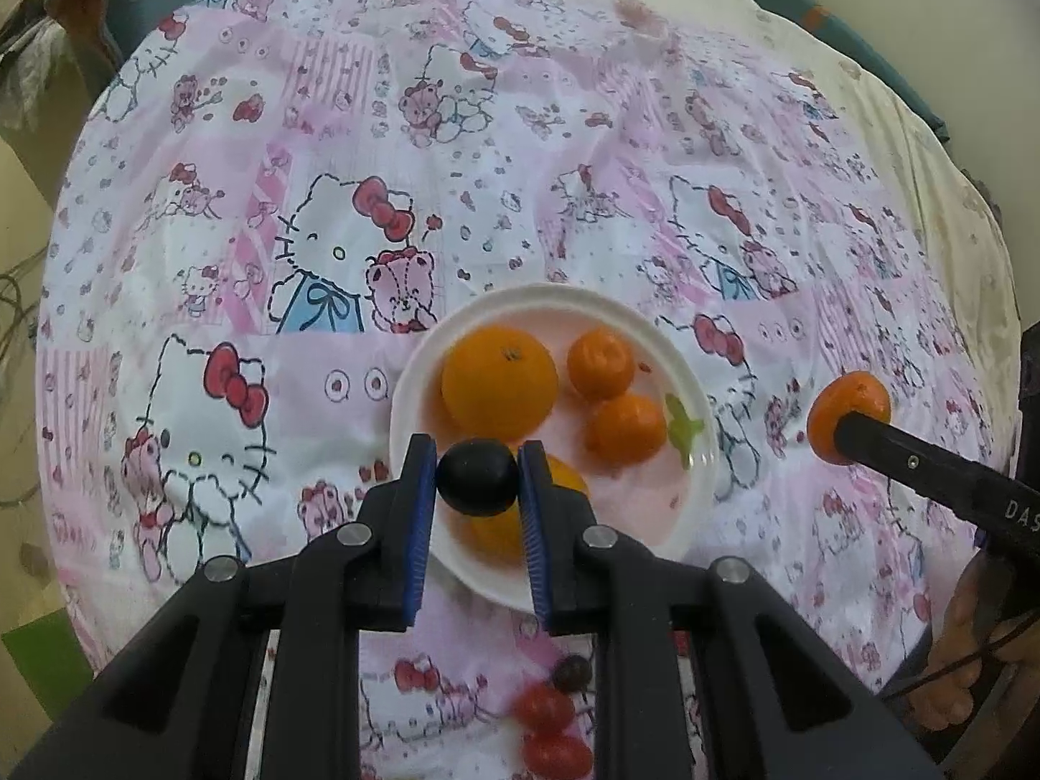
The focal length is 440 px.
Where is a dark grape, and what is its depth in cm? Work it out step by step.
Location: (477, 477)
Edge pixels: (477, 439), (477, 517)
Size in pixels = 517 - 439 = 78 px
Physical size ≈ 2.1 cm
Distance = focal length × physical size / size in pixels = 440 × 2.1 / 78 = 11.8 cm
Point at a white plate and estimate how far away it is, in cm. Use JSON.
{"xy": [659, 495], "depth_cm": 24.5}
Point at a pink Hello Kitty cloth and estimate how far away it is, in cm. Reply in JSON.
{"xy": [343, 224], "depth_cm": 28.4}
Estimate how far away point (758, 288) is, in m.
0.33
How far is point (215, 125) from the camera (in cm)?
28.4
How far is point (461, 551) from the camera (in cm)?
20.2
